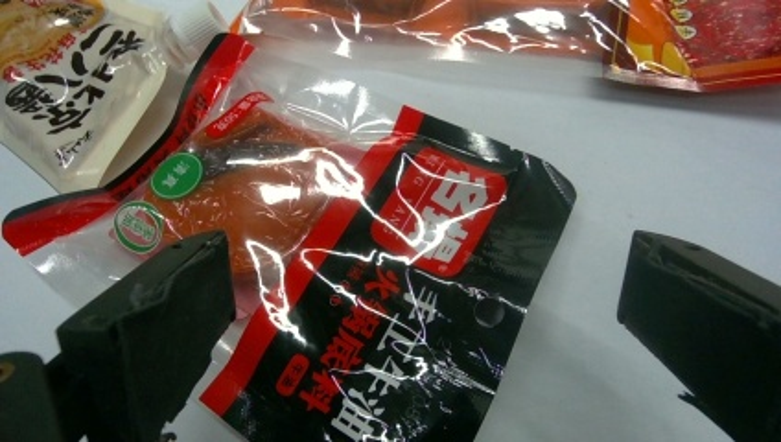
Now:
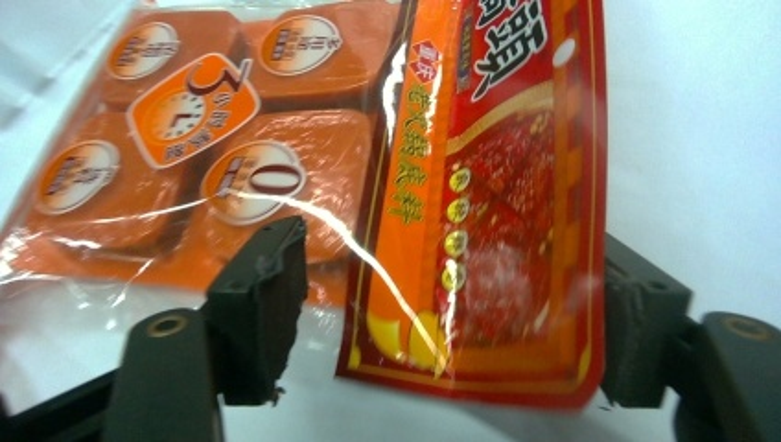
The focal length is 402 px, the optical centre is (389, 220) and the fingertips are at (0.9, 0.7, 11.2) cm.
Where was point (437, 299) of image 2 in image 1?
[675, 39]
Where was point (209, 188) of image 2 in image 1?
out of view
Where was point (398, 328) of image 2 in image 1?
[652, 49]
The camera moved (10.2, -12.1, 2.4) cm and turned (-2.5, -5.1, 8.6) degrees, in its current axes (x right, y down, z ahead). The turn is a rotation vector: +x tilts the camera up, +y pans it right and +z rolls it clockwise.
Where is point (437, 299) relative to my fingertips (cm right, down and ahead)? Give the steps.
Same point in image 1: (675, 39)
Lens distortion: small
Without the rotation = (675, 39) rotated by (2.5, 5.1, -8.6) degrees = (705, -44)
Shift in y = -44 − 299 = -343 px
Pixels from centre = -44 − 220 = -264 px
Depth = (focal length × move down − pixels from centre × move ahead) / shift = (402 × (-12.1) − (-264) × 2.4) / (-343) = (-4864.2 − (-633.6)) / (-343) = -4230.6 / (-343) = 12.3 cm
Right of the camera = (x − centre x) × depth / focal length = (437 − 389) × 12.3 / 402 = 1.5 cm
Down from the camera = (y − centre y) × depth / focal length = (299 − 220) × 12.3 / 402 = 2.4 cm
From the fingertips = (right, down, depth) − fingertips = (1.5, 2.4, 12.3) − (0.9, 0.7, 11.2) = (0.6, 1.7, 1.1) cm
Is that point where the fingertips would close? no
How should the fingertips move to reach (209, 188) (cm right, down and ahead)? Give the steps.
Same point in image 1: out of view, so can't triangulate
Depth ≈ 14.6 cm
Right of the camera = (x − centre x) × depth / focal length = (209 − 389) × 14.6 / 402 = -6.5 cm
Down from the camera = (y − centre y) × depth / focal length = (188 − 220) × 14.6 / 402 = -1.2 cm
From the fingertips = (right, down, depth) − fingertips = (-6.5, -1.2, 14.6) − (0.9, 0.7, 11.2) = (-7.4, -1.9, 3.4) cm
Is that point where the fingertips would close? no
